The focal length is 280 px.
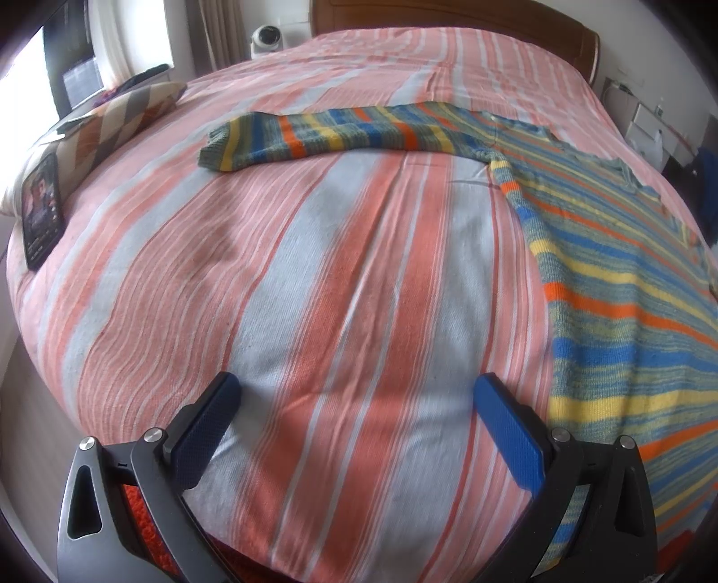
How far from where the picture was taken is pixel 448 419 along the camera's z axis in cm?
9.0

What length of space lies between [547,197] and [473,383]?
0.157 m

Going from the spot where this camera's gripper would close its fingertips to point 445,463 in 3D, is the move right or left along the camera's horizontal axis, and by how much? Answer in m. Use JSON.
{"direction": "right", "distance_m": 0.032}

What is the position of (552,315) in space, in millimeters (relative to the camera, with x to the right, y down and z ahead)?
(94, 8, 109)

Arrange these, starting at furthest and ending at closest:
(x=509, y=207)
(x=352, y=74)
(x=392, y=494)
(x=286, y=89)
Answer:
(x=352, y=74)
(x=286, y=89)
(x=509, y=207)
(x=392, y=494)

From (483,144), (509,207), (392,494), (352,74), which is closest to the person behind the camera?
(392,494)

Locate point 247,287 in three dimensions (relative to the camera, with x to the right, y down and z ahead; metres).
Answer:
(-0.049, -0.005, 0.118)

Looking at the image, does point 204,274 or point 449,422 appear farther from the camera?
point 204,274

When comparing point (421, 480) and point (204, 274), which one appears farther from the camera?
point (204, 274)

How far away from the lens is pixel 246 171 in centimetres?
17.3

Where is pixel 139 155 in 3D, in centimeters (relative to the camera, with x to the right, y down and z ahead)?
(-25.1, -16.5, 21.6)

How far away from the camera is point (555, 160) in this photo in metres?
0.210

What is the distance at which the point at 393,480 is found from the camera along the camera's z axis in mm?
81

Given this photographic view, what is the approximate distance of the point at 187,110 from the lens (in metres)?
0.305

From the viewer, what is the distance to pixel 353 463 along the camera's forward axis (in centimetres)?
8.3

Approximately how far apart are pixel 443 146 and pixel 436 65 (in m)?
0.649

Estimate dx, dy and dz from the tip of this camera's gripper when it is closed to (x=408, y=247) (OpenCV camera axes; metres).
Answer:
(0.025, -0.059, 0.001)

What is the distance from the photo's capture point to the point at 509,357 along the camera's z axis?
101 millimetres

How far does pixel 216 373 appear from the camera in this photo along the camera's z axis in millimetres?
96

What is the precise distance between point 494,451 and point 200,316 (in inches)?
5.19

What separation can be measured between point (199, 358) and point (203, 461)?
4.5 cm

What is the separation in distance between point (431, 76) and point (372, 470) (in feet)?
1.978

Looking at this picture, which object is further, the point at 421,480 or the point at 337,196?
the point at 337,196

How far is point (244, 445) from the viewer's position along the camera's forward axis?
8.4 cm

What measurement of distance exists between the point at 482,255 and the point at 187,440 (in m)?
0.145

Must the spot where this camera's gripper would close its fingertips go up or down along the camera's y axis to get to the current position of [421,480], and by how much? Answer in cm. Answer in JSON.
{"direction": "down", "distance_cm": 2.9}

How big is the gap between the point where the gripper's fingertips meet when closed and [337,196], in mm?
97
